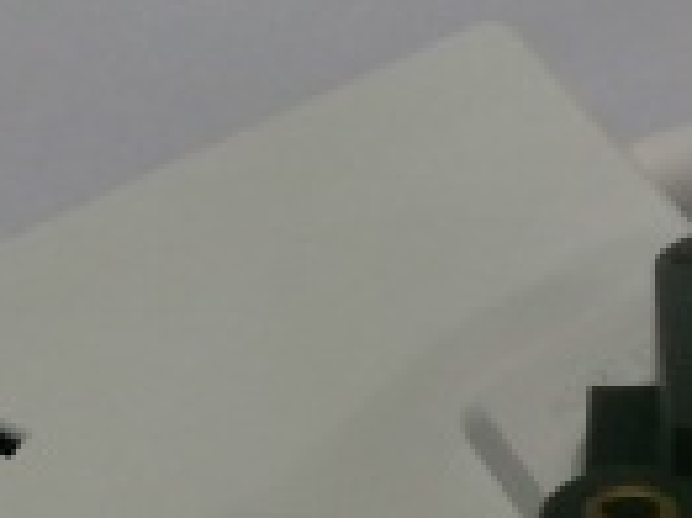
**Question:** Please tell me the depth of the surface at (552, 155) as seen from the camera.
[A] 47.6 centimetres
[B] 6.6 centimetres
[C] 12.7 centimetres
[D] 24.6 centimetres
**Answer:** C

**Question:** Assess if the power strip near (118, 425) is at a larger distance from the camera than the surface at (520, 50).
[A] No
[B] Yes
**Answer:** A

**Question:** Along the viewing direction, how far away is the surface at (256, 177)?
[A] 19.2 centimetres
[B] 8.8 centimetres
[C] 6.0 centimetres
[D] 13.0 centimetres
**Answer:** D

